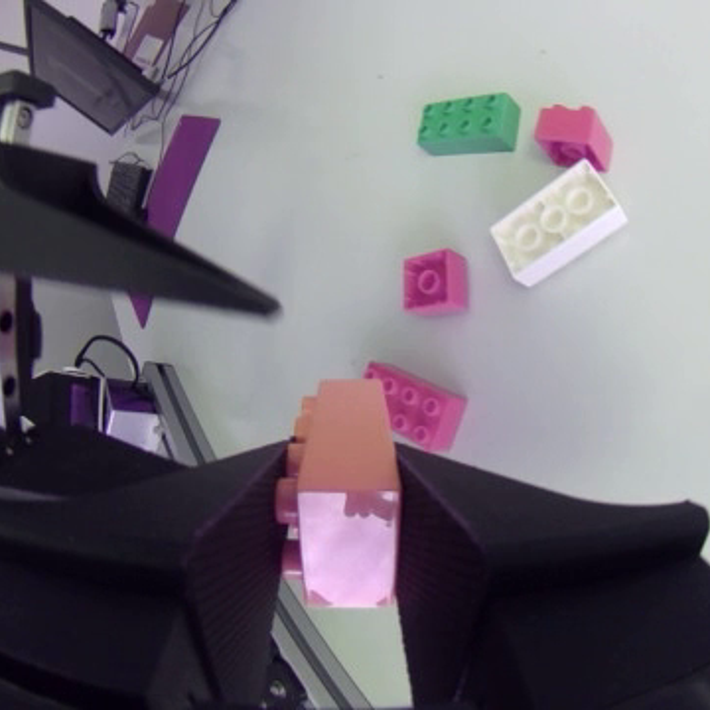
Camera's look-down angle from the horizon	44°
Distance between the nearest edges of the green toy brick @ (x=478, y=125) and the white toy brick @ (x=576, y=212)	4.8 centimetres
